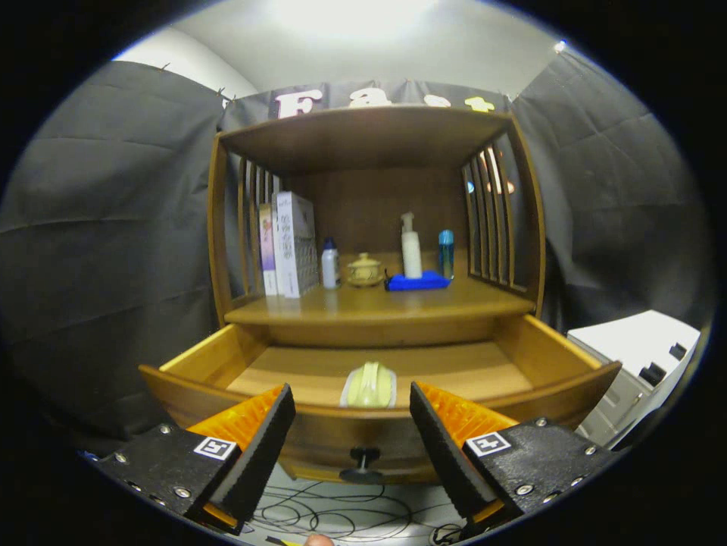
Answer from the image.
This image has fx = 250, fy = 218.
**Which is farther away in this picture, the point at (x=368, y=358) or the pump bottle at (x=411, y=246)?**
pump bottle at (x=411, y=246)

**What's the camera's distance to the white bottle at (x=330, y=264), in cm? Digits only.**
56.5

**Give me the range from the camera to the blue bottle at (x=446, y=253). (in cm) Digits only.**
57.7

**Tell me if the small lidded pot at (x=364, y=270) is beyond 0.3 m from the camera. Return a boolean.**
true

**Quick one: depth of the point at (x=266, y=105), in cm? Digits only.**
111.8

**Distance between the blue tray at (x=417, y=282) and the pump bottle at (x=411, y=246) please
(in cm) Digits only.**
11.8

